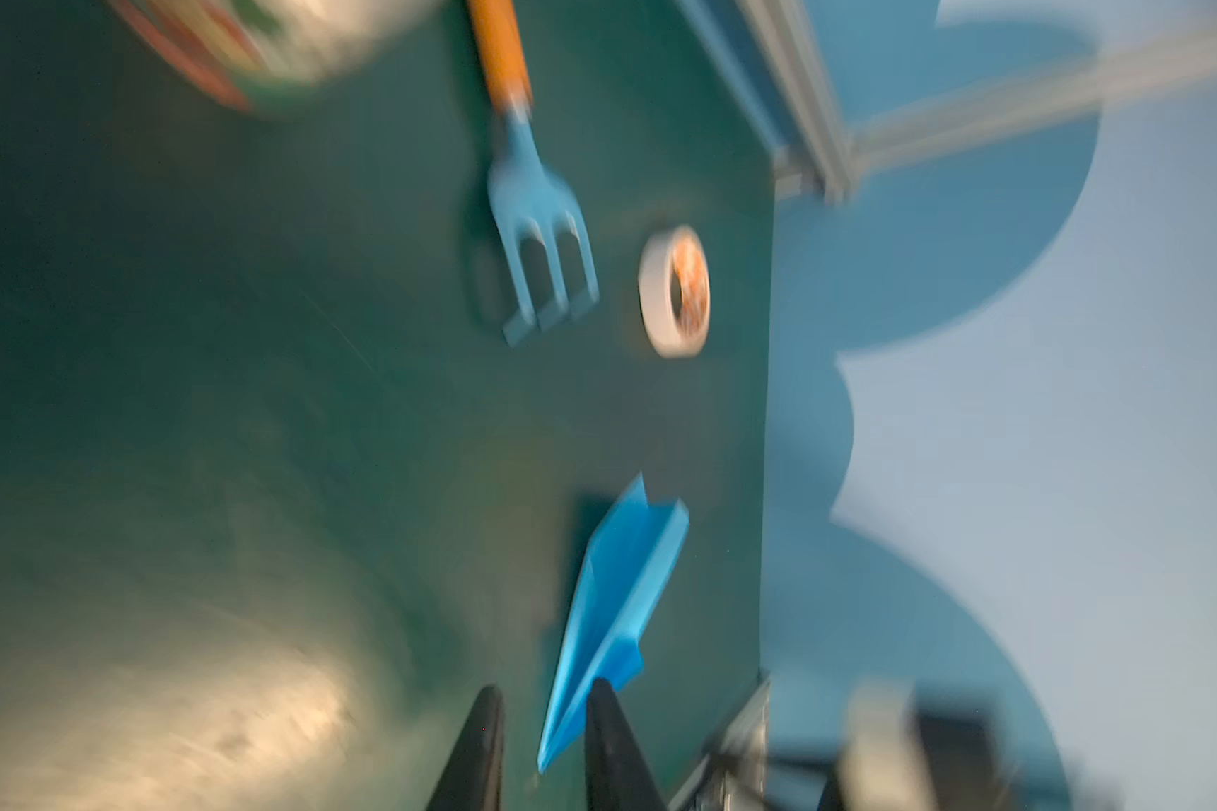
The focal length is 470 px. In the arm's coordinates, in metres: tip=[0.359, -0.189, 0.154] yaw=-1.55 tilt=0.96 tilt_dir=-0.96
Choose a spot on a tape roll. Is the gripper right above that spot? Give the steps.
Tape roll: pixel (674, 255)
Spot straight below the gripper: (263, 544)
Offset right in the picture ≈ 0.305 m
Offset up in the picture ≈ 0.170 m
Picture right, in the arm's axes = (cos(yaw), sin(yaw)) = (cos(-1.55), sin(-1.55)) = (0.021, -1.000)
Picture up, in the arm's axes = (-sin(yaw), cos(yaw)) = (1.000, 0.021)
Move = offset right × picture right + offset up × picture up = 0.305 × (0.021, -1.000) + 0.170 × (1.000, 0.021) = (0.176, -0.301) m
Target = tip + move = (0.359, -0.189) + (0.176, -0.301) = (0.535, -0.490) m
Length of the move = √(0.176² + (-0.301)²) = 0.349 m
Lined up (within 0.02 m)? 0.349 ≥ 0.02, so no
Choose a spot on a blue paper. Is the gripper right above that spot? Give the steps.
Blue paper: pixel (641, 532)
Spot straight below the gripper: (263, 544)
Offset right in the picture ≈ 0.249 m
Offset up in the picture ≈ -0.038 m (measured in the arm's xy plane; from this camera angle, the point appears above the landing spot)
Picture right, in the arm's axes = (cos(yaw), sin(yaw)) = (cos(-1.55), sin(-1.55)) = (0.021, -1.000)
Picture up, in the arm's axes = (-sin(yaw), cos(yaw)) = (1.000, 0.021)
Move = offset right × picture right + offset up × picture up = 0.249 × (0.021, -1.000) + (-0.038) × (1.000, 0.021) = (-0.033, -0.250) m
Target = tip + move = (0.359, -0.189) + (-0.033, -0.250) = (0.326, -0.439) m
Length of the move = √((-0.033)² + (-0.250)²) = 0.252 m
Lined up (within 0.02 m)? 0.252 ≥ 0.02, so no
